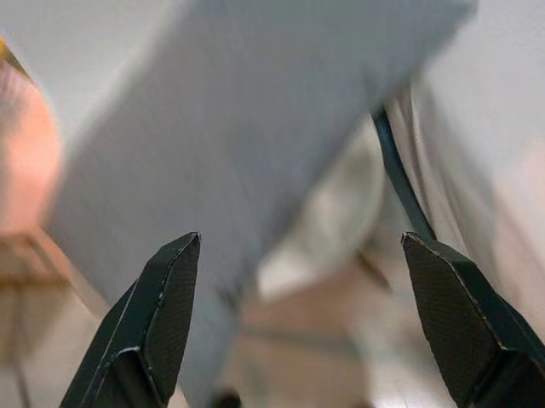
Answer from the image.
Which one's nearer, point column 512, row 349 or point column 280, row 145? The nearer one is point column 512, row 349.
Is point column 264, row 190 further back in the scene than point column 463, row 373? Yep
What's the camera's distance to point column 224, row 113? 304 mm from the camera.
